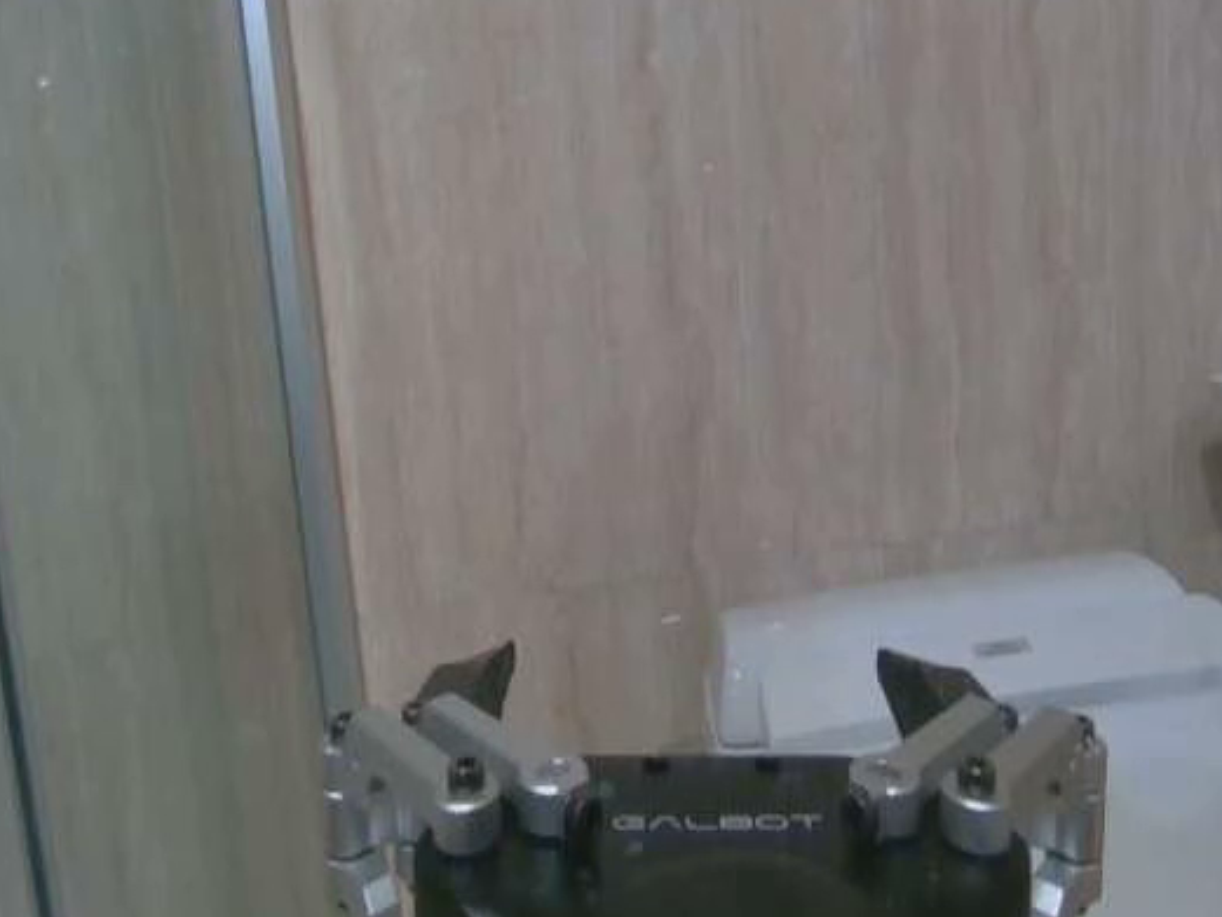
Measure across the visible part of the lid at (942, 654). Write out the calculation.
Actual span ≈ 41.4 cm
Edge pixels: (709, 694), (1220, 607)
Span in the image = √((1220 - 709)² + (694 - 607)²) = 518 px
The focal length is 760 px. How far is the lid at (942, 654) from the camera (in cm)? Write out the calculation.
Depth = focal length × actual span / span in the image = 760 × 41.4 / 518 = 60.7 cm
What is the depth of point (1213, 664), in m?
0.546
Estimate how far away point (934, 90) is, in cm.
77.9
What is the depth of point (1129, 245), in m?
0.804
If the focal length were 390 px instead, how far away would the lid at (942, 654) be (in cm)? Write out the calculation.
Depth = focal length × actual span / span in the image = 390 × 41.4 / 518 = 31.2 cm
